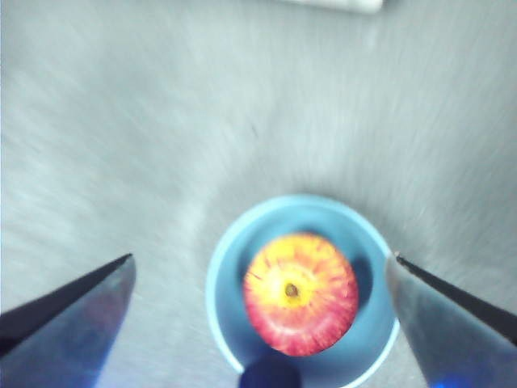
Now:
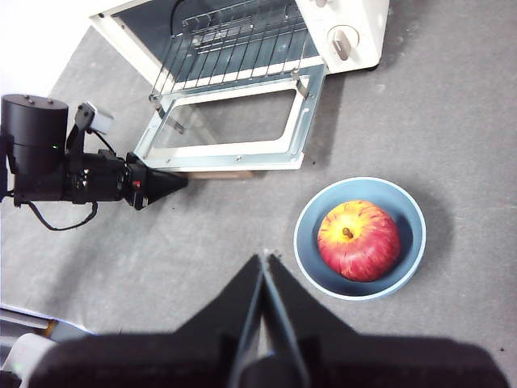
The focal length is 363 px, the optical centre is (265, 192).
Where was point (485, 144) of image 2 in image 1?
[486, 175]
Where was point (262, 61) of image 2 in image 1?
out of view
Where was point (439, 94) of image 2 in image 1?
[444, 81]
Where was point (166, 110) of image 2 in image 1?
out of view
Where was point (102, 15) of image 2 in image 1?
out of view
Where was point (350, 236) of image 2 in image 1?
[295, 298]
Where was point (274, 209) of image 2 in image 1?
[187, 192]
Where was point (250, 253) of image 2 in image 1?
[143, 251]
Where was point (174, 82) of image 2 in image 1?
out of view
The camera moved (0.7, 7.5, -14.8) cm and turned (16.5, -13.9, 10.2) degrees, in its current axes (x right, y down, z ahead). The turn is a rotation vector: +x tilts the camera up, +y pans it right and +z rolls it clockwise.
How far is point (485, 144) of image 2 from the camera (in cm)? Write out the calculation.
Same point in image 1: (486, 175)
Lens distortion: small
Without the rotation = (486, 175) rotated by (-16.5, 13.9, -10.2) degrees = (637, 231)
Shift in x = 637 - 485 = 152 px
Pixels from centre = 637 - 265 = 372 px
Depth = (focal length * move right - pixels from centre * move ahead) / shift = (363 * 0.7 - 372 * (-14.8)) / 152 = (254.1 - (-5505.6)) / 152 = 5759.7 / 152 = 37.9 cm
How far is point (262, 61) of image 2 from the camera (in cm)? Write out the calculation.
Same point in image 1: out of view, so can't triangulate
Depth ≈ 51.8 cm
